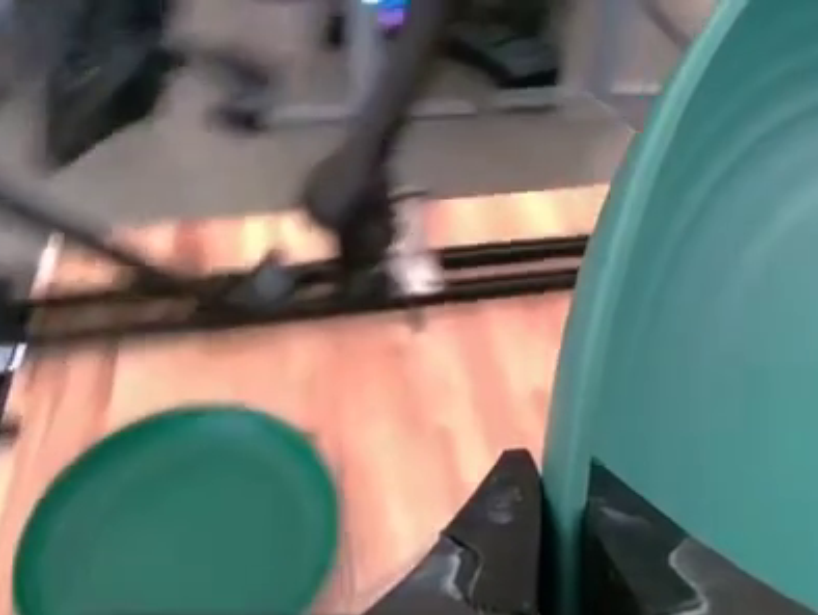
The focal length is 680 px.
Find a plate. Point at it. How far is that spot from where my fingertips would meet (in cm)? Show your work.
Where the fingertips would meet: at (541, 488), depth ≈ 10.9 cm
Plate: at (179, 510), depth ≈ 57.5 cm
Ahead = object depth - fingertip depth = 57.5 - 10.9 = 46.6 cm
Right of the fingertips ≈ -26.2 cm
Down from the fingertips ≈ 9.9 cm
Total distance = sqrt(ahead^2 + right^2 + down^2) = sqrt(46.6^2 + (-26.2)^2 + 9.9^2) = 54.4 cm
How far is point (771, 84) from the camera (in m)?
0.123
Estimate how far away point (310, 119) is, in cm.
220.1
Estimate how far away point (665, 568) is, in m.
0.067
